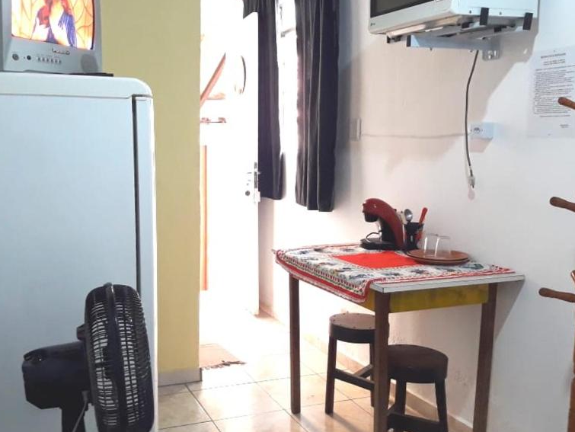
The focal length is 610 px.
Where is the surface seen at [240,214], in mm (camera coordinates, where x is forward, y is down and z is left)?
(4806, -12, 372)

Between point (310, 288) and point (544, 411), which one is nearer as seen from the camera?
point (544, 411)

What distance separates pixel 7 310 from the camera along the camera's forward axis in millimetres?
1435

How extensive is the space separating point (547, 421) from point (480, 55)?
149 centimetres

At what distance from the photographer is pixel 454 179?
111 inches

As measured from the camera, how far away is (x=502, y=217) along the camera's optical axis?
8.46ft

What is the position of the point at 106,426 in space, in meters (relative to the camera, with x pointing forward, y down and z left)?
(1.02, 0.35, 0.30)

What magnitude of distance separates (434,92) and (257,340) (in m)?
2.07

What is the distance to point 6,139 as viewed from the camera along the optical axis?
1.39 meters

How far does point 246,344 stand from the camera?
4059 mm

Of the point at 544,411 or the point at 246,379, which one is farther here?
the point at 246,379

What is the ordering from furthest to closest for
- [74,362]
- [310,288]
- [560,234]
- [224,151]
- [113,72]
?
1. [224,151]
2. [310,288]
3. [113,72]
4. [560,234]
5. [74,362]

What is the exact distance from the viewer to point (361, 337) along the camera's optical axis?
2855mm

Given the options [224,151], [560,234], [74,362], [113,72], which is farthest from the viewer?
[224,151]

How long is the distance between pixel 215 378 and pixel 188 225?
895 millimetres

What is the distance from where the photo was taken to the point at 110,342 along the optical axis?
3.38ft

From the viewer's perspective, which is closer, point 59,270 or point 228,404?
point 59,270

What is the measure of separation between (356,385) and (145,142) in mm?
1841

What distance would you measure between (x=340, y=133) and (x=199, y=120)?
91cm

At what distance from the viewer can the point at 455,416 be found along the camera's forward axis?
288 centimetres

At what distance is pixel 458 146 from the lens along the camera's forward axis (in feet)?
9.15

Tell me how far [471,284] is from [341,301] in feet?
4.53

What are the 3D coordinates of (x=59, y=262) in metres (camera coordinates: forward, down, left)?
(1.48, 0.11, 0.56)
